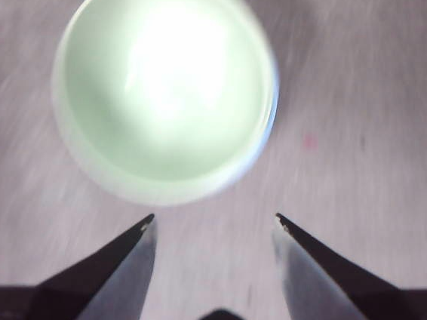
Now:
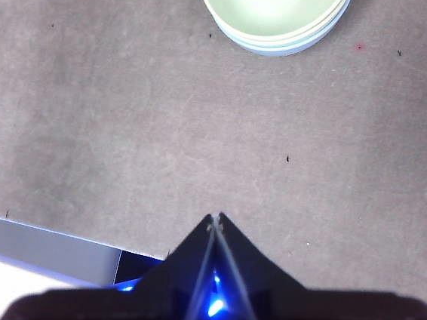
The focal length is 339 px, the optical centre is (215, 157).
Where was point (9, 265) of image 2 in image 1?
out of view
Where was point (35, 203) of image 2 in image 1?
out of view
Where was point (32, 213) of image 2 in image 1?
out of view
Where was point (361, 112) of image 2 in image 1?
[332, 231]
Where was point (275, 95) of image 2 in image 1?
[219, 218]
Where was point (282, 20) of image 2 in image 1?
[207, 123]
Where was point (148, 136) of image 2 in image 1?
hidden
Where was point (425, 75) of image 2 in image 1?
[406, 172]
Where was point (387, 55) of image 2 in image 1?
[350, 149]
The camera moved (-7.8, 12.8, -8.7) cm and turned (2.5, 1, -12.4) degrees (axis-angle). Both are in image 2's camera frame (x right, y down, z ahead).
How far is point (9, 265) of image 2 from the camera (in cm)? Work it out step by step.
In image 1: out of view, so can't triangulate
Depth by eye ≈ 42.3 cm
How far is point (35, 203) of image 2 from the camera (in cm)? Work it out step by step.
In image 1: out of view, so can't triangulate
Depth by eye ≈ 42.0 cm
